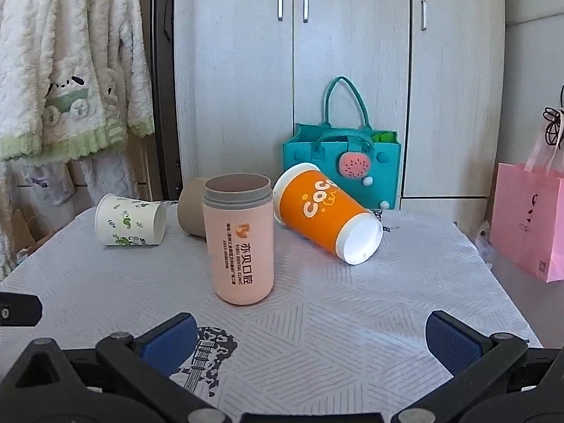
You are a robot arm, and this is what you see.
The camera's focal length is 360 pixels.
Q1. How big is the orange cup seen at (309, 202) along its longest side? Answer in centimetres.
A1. I'd put the orange cup seen at (309, 202) at 15.3 centimetres.

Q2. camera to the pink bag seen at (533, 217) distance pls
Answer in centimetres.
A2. Its depth is about 80.9 centimetres.

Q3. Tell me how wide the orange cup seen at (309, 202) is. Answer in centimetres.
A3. Roughly 7.0 centimetres.

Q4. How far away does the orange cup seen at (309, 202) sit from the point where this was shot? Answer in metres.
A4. 0.423 metres or so.

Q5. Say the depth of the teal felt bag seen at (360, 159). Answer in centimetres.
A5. It's about 85.3 centimetres away.

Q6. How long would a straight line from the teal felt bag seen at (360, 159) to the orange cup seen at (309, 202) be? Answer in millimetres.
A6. The distance is about 471 millimetres.

